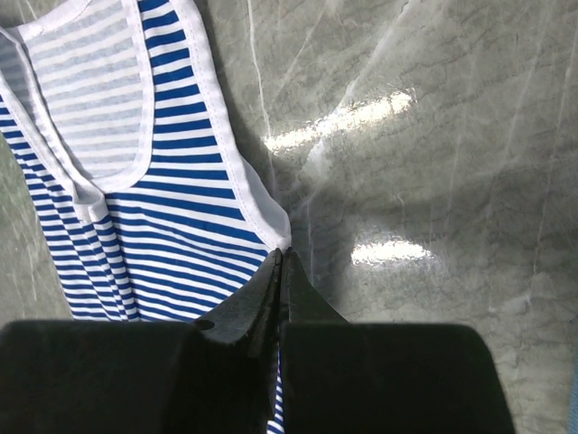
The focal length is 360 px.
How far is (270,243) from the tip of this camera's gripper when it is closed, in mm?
36

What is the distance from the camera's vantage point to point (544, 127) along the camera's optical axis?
0.121 m

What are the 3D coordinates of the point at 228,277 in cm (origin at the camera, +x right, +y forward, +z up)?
(-4.3, 22.4, -3.9)

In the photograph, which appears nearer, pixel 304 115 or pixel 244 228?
pixel 304 115

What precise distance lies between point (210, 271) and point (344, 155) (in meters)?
0.122

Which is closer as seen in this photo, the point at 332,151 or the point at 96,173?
the point at 332,151

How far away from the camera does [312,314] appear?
0.081 meters

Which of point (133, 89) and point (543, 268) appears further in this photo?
point (133, 89)

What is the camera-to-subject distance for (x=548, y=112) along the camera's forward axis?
11.9 centimetres

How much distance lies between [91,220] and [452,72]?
25.1 centimetres

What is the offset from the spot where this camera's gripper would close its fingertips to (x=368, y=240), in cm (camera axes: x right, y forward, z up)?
(3.9, 2.0, 0.7)

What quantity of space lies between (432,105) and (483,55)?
23 mm

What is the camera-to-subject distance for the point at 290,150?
175 millimetres

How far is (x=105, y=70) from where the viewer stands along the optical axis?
219 mm

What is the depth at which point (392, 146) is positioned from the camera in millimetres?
149

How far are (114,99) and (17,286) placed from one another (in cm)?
35.6

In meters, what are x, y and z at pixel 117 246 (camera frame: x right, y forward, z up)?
(-0.138, 0.273, -0.024)

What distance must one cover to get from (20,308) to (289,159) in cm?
48.2

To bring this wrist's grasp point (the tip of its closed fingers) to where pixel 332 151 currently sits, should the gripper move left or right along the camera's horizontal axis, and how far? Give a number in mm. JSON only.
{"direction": "right", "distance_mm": 22}

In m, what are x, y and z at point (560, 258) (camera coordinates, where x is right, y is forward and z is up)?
(0.098, 0.131, -0.016)

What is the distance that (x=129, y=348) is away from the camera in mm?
32

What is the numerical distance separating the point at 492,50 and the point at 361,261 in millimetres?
102

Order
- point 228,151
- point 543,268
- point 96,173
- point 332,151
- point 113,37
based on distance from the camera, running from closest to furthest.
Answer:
point 543,268 → point 332,151 → point 228,151 → point 113,37 → point 96,173

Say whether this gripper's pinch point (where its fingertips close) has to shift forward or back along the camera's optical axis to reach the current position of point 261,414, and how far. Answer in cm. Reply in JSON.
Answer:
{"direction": "back", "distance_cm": 7.5}

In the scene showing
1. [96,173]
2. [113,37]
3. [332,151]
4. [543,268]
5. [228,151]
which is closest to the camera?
[543,268]

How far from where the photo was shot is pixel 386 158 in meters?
0.152

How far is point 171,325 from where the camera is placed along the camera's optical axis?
3.4cm
